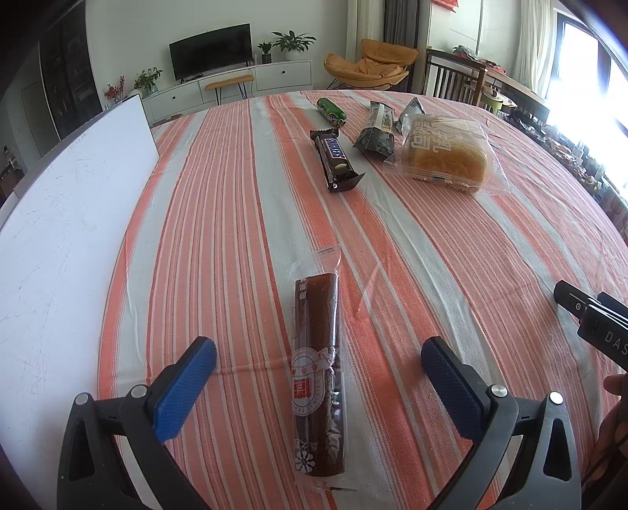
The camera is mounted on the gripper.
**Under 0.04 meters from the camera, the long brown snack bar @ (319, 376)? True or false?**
False

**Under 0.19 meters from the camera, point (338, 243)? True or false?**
True

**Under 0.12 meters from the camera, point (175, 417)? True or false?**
True

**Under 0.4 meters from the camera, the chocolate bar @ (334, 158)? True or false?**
True

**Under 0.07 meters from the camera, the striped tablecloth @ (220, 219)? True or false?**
False

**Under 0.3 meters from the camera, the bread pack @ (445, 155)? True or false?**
True

